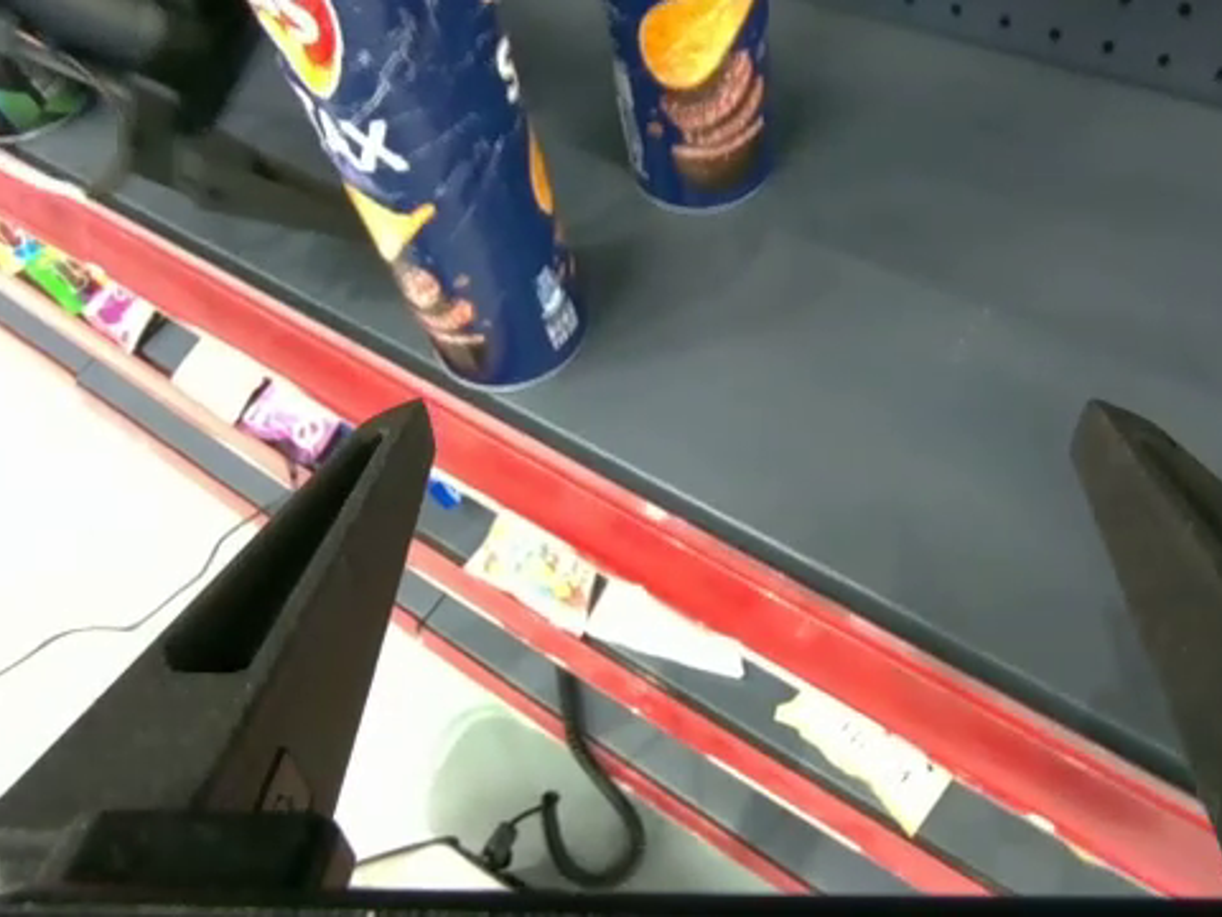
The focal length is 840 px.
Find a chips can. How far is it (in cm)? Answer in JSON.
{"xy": [400, 72], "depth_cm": 20.9}
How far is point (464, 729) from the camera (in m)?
1.190
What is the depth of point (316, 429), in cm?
84.8
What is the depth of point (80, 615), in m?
1.348
